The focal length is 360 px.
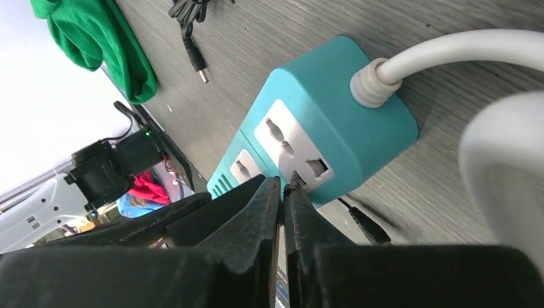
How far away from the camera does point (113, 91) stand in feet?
2.816

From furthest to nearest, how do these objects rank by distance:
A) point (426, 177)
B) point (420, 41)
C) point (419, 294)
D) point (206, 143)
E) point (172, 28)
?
point (206, 143) → point (172, 28) → point (426, 177) → point (420, 41) → point (419, 294)

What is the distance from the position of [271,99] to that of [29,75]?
0.767 meters

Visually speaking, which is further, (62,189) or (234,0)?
(62,189)

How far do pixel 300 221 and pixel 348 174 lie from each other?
0.029 meters

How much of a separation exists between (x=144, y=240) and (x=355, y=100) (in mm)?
102

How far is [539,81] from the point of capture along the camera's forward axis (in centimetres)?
8.3

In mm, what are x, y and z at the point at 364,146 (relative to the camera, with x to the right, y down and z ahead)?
(29, -2, 113)

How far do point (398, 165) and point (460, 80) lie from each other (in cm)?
5.1

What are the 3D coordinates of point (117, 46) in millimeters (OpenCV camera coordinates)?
(-162, -114, 385)

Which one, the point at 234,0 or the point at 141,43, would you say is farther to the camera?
the point at 141,43

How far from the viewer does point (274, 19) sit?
160 millimetres

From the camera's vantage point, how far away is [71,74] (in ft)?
2.528

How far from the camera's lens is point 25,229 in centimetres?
47.8

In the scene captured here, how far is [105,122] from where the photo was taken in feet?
2.941

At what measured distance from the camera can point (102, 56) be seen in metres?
0.515

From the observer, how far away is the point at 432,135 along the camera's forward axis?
0.120 metres

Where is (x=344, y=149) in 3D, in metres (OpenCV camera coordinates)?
(0.023, -0.001, 0.113)

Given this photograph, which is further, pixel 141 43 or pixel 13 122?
pixel 13 122

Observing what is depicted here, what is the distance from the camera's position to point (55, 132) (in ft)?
2.725

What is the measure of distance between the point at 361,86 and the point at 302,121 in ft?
0.074

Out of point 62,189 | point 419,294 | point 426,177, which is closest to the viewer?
point 419,294

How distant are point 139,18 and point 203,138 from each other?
131mm
